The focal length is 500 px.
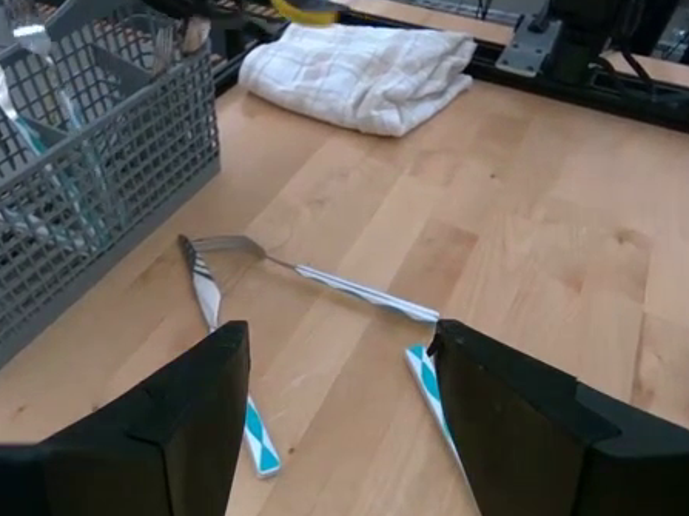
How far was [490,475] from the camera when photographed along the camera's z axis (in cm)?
8.4

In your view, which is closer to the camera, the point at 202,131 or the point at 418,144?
the point at 202,131

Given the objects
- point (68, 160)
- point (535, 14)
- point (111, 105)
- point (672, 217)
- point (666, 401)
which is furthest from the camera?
point (535, 14)

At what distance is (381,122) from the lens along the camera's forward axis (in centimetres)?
54.9

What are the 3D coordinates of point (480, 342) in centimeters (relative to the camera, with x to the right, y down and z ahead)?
(2.5, 1.6, 9.6)

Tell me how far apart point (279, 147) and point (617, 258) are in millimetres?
342

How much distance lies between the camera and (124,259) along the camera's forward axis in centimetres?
41.5

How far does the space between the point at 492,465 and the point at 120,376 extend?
0.321 meters

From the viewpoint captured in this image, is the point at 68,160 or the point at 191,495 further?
the point at 68,160

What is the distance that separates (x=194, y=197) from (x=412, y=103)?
27.0 centimetres

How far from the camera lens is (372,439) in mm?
329

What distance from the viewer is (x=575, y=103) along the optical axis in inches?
25.04

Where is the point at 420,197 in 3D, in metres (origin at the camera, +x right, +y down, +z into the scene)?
(0.072, -0.059, 0.500)

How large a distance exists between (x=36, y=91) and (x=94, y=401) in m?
0.238

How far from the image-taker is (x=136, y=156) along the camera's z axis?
0.381 m

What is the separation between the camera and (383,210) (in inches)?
19.05

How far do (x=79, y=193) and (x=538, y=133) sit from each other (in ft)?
1.597

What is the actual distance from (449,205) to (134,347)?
31.2 cm

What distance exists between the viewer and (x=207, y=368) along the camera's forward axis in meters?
0.078

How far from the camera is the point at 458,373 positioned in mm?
94

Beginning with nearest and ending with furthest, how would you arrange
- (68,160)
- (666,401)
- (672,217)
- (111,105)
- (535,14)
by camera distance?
(68,160)
(666,401)
(111,105)
(672,217)
(535,14)

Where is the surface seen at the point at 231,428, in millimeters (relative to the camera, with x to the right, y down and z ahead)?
(-21, 32, 90)
